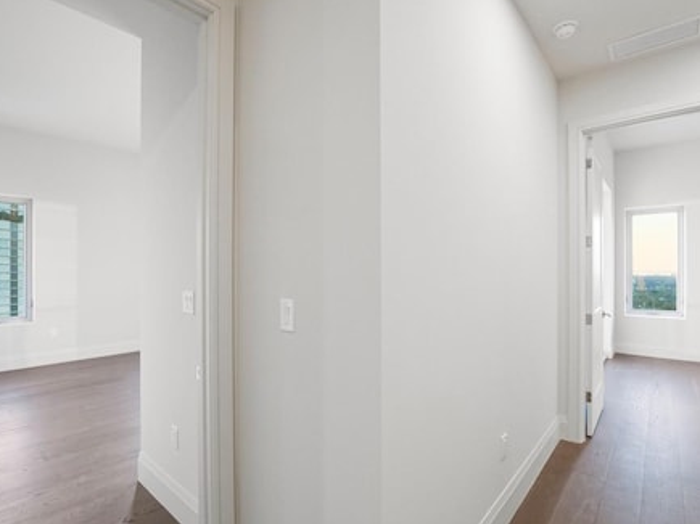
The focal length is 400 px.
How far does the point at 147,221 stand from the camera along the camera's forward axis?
2428 millimetres

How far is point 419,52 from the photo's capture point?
1391 mm

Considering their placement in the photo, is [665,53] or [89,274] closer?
[665,53]

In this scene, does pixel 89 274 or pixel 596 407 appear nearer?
pixel 596 407

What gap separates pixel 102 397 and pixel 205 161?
357cm

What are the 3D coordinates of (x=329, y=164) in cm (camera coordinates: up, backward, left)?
(33, -134, 7)

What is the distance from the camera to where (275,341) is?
1532 mm

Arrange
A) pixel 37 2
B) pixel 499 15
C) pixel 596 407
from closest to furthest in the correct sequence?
pixel 499 15 < pixel 37 2 < pixel 596 407

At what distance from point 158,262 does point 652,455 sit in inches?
139

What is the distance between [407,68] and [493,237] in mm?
965

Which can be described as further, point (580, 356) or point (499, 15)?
point (580, 356)

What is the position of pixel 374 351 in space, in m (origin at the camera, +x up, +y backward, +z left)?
(-0.27, -1.22, -0.07)

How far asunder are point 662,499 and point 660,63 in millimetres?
2755

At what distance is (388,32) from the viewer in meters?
1.24

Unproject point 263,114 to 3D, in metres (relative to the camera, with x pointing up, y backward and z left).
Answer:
(0.58, -1.57, 0.34)

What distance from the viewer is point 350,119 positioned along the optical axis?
1277 mm

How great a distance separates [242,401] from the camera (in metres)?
1.69

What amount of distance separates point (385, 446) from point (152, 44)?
8.05 feet

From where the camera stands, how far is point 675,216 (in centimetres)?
562

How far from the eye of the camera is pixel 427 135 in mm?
1438

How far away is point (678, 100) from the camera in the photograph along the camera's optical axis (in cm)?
264

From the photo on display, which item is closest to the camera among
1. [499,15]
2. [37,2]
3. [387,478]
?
[387,478]

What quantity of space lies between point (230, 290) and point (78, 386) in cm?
393
